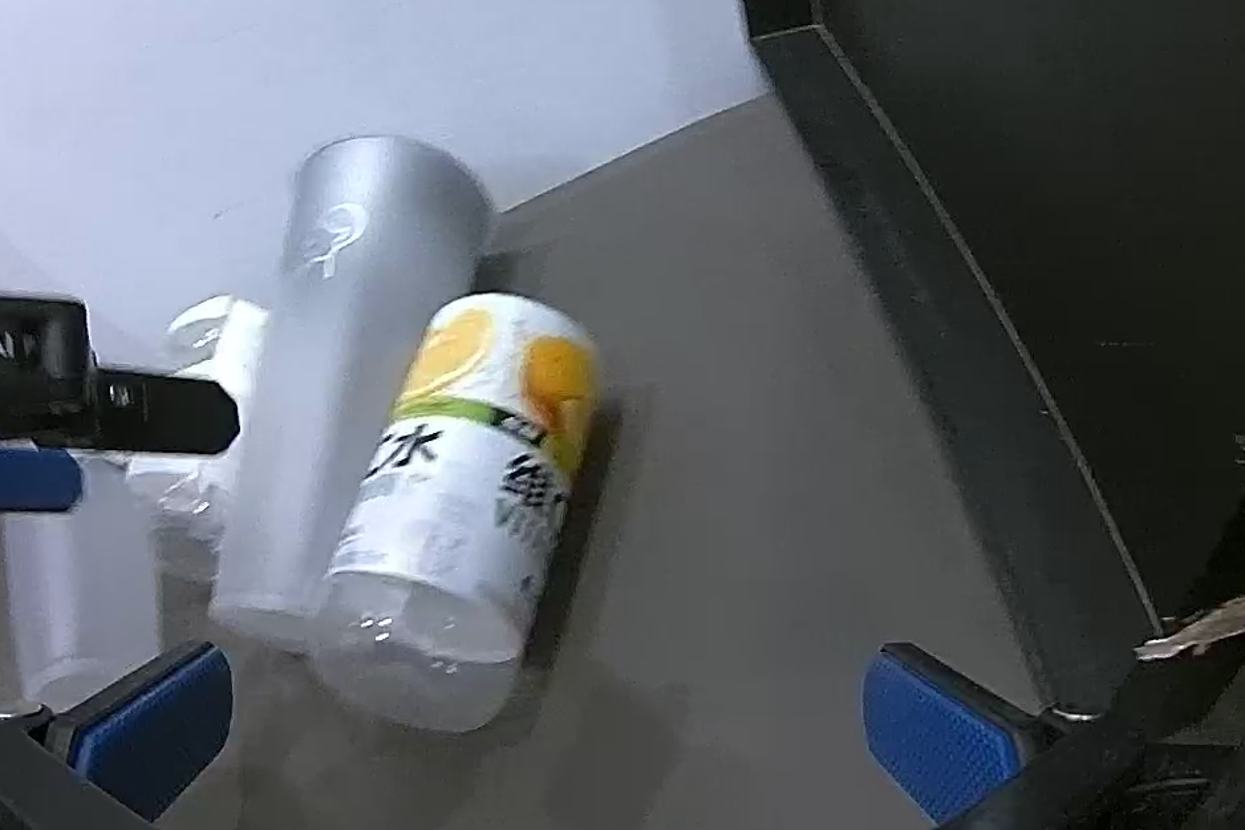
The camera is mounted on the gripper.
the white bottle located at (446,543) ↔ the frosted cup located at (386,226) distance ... 5.5 inches
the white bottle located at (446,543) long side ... 5.2 inches
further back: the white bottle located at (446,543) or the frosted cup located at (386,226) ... the frosted cup
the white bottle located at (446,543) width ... 2.3 inches
